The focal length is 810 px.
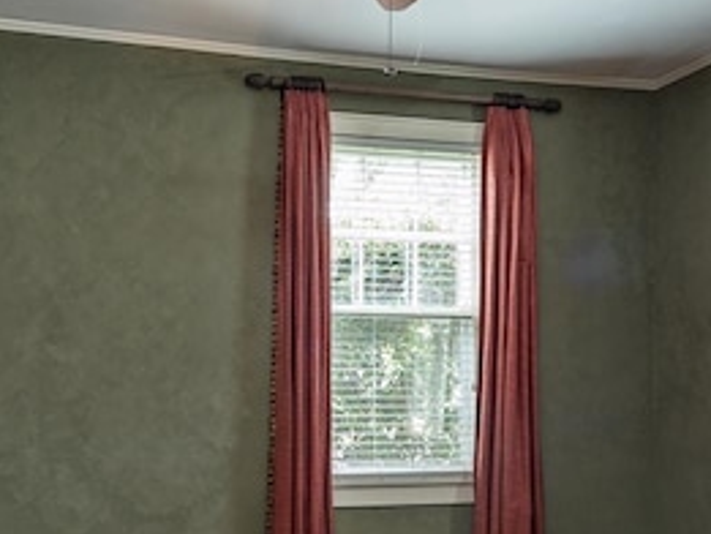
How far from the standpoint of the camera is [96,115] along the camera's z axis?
11.9ft

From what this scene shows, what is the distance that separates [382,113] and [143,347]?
1.66m

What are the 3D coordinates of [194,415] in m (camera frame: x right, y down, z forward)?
(-0.75, 0.68, 3.62)

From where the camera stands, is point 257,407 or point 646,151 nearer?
point 257,407

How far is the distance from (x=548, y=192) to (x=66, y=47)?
249 cm

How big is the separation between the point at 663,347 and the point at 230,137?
97.6 inches

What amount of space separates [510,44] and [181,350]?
2.09 metres

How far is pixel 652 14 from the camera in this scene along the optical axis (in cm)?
392

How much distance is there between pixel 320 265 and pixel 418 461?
113cm

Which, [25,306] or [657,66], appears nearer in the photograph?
[25,306]

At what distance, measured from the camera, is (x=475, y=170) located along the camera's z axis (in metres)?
4.38

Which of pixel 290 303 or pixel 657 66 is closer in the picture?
pixel 290 303

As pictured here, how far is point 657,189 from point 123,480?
3.15 m

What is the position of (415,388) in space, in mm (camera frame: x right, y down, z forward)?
(281, 622, 4152)

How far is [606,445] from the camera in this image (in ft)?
14.5

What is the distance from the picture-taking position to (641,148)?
4.73 metres

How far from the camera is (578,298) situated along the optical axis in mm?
4488

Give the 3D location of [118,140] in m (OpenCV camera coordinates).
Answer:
(-1.09, -0.57, 3.66)

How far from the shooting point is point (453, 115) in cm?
437

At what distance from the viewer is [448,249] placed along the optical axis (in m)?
4.31

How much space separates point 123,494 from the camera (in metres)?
3.43
